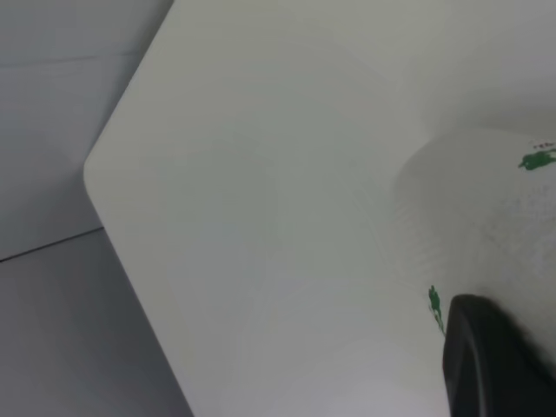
lens-to-pixel 408,360 distance - 335 millimeters
pixel 81,272 camera depth - 631 millimeters
depth excess of pixel 61,23 over pixel 424,33 - 152 millimeters
pixel 88,317 z distance from camera - 612 millimeters
pixel 398,118 range from camera - 286 millimeters
distance camera to pixel 308,74 - 318 millimeters
